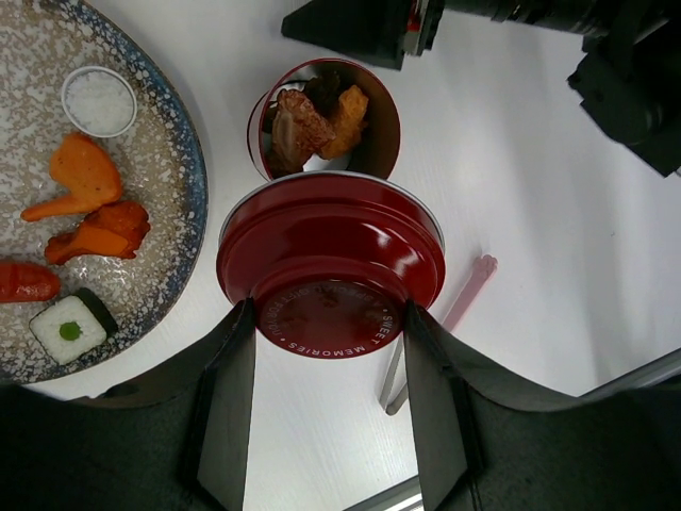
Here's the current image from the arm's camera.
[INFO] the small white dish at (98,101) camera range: 25.4 centimetres
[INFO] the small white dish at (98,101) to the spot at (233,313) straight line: 20.3 centimetres
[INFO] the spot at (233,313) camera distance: 13.2 centimetres
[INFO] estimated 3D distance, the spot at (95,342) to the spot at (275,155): 18.4 centimetres
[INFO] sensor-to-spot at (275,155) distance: 29.9 centimetres
